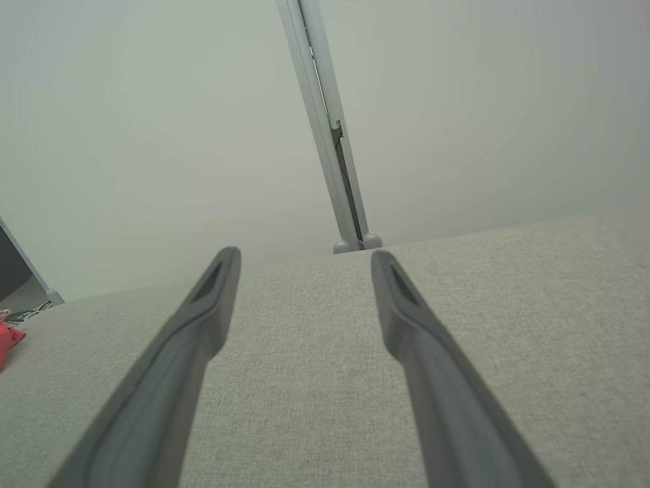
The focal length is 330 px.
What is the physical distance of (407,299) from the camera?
0.286 feet

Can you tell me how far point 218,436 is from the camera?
0.780ft

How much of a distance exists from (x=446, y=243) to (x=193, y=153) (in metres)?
0.57

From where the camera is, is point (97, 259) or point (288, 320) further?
point (97, 259)

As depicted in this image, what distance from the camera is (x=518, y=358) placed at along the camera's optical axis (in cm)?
23.8

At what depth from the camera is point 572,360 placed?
22.6cm

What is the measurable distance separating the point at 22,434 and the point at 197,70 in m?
0.63

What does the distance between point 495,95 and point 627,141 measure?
0.808ft

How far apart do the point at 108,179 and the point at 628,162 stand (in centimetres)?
109.8

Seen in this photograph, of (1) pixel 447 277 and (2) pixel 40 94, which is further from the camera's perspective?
(2) pixel 40 94

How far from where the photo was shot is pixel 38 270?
97.7cm

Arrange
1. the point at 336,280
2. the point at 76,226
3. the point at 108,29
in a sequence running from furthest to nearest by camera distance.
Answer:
the point at 76,226
the point at 108,29
the point at 336,280

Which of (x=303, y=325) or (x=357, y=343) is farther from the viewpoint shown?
(x=303, y=325)

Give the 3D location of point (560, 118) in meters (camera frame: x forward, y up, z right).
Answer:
(0.586, 0.221, 0.415)

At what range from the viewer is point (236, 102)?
65.1 centimetres

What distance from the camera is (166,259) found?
2.865 feet

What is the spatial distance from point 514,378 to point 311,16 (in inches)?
24.36

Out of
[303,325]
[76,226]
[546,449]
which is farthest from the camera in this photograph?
[76,226]

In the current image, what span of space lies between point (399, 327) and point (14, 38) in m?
1.01

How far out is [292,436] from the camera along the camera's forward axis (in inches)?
8.87

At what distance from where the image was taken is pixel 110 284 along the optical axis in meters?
0.96

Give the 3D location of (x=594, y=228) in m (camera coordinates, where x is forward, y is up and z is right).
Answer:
(0.364, 0.017, 0.293)

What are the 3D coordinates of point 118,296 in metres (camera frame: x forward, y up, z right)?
(0.535, -0.088, -0.345)
